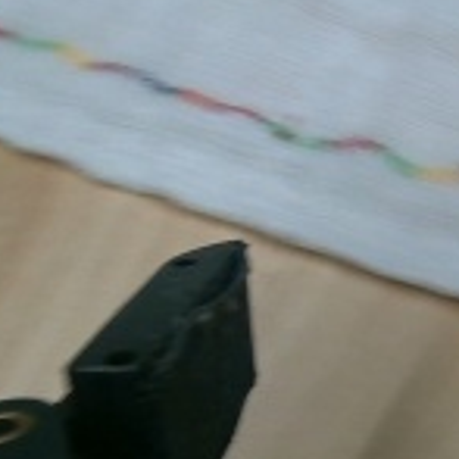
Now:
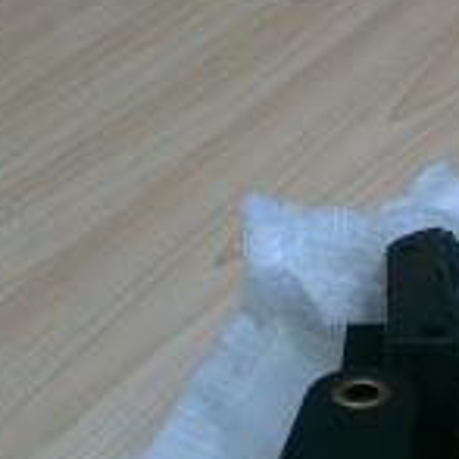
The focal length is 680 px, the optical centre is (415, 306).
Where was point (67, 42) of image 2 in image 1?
out of view
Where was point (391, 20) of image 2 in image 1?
out of view
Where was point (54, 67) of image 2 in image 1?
out of view
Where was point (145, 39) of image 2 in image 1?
out of view
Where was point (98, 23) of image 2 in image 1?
out of view
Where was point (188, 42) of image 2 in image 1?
out of view
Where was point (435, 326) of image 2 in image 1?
on the gripper
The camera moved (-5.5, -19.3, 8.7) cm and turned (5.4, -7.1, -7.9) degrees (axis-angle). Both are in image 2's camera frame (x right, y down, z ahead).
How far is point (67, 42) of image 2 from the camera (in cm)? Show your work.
In image 1: out of view, so can't triangulate
Estimated depth ~ 25.4 cm
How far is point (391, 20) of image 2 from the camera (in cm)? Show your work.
In image 1: out of view, so can't triangulate
Estimated depth ~ 25.4 cm
